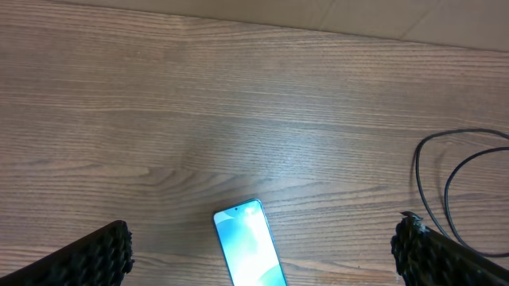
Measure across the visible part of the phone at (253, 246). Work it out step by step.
True size ≈ 7.5 cm
Edges: (224, 256), (273, 241)
Apparent size = sqrt((273 - 224)^2 + (256 - 241)^2) = 51 px
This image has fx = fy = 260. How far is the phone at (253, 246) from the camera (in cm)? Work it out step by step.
Depth = focal length * true size / apparent size = 260 * 7.5 / 51 = 38.2 cm
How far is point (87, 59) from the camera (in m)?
0.41
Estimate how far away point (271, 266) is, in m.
0.38
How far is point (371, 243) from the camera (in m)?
0.40
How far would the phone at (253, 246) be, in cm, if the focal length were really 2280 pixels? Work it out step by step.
Depth = focal length * true size / apparent size = 2280 * 7.5 / 51 = 335.3 cm
